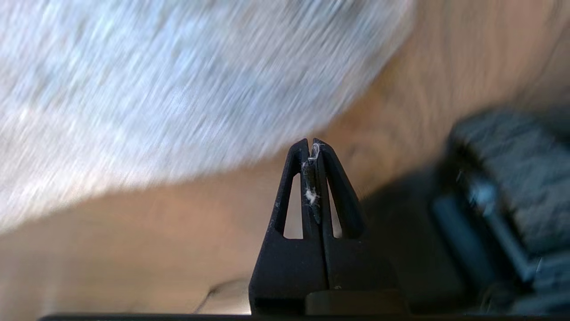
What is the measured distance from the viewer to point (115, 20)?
0.15m

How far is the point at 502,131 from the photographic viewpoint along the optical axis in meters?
0.25

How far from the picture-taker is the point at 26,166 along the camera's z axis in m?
0.23

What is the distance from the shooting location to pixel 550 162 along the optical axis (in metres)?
0.23

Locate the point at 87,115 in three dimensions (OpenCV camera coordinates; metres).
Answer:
(-0.136, -0.035, 0.197)

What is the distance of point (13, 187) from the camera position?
0.25 m

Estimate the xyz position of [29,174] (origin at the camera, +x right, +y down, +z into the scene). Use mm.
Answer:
(-212, 7, 237)

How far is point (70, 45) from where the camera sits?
154 mm

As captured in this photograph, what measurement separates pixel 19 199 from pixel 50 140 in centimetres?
10.0

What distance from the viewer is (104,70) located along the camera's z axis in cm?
17.0

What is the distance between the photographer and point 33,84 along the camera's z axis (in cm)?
17.0

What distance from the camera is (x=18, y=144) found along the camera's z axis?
8.16 inches

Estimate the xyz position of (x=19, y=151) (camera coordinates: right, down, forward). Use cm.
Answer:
(-19.8, -1.1, 21.3)

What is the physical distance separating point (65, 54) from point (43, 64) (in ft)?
0.05

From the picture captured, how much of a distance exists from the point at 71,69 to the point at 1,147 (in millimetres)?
100
